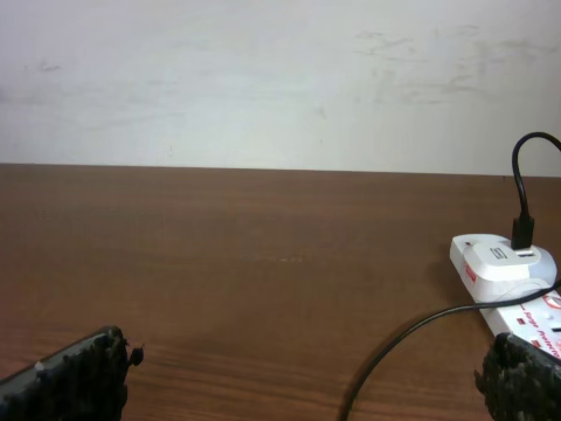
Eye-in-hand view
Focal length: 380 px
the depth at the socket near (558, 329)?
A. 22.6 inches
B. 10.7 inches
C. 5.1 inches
B
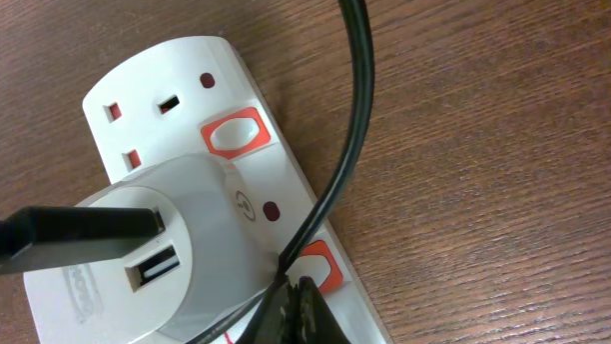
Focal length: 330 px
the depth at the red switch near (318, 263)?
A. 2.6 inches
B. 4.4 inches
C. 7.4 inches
B
